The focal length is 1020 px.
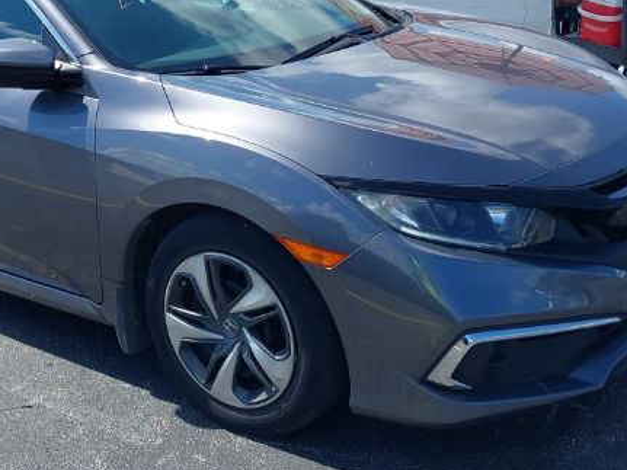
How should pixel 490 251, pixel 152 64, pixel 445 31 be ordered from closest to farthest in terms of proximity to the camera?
1. pixel 490 251
2. pixel 152 64
3. pixel 445 31

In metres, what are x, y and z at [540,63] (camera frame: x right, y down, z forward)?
(0.81, -0.62, 3.75)

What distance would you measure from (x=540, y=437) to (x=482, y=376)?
57 cm

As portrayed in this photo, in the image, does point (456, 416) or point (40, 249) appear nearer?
point (456, 416)

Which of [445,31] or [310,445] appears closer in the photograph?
[310,445]

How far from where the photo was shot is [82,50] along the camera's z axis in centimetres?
342

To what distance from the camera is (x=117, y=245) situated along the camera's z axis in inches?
130

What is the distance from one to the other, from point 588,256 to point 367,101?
786 millimetres

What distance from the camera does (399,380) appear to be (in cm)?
288

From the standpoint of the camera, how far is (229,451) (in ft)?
10.6

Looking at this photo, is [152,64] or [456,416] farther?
[152,64]

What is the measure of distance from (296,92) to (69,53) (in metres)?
0.83

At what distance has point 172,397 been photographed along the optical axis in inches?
140

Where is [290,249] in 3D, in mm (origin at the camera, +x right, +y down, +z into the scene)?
(-67, 40, 2902)

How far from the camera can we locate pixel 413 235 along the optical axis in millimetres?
2798

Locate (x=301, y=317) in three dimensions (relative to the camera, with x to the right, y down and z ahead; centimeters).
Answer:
(-4, 24, 296)

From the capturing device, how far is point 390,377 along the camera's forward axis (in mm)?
2894

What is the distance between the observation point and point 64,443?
129 inches

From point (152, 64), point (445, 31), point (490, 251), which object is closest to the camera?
point (490, 251)

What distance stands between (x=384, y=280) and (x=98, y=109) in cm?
115

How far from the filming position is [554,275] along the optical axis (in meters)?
2.83

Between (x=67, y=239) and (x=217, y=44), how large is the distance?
87 centimetres

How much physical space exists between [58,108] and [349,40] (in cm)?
118
